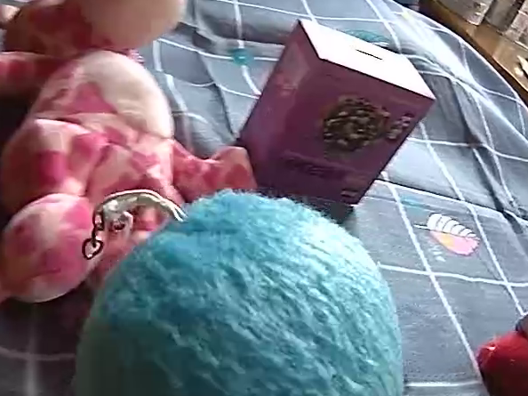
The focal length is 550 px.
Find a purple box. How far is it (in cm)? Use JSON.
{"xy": [342, 101], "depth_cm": 36.2}
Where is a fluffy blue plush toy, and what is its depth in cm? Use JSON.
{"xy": [238, 382], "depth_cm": 7.3}
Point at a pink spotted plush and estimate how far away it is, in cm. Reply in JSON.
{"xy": [95, 133], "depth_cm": 25.0}
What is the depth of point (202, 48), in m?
0.581
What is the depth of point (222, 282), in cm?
8.2
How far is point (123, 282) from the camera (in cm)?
8.7
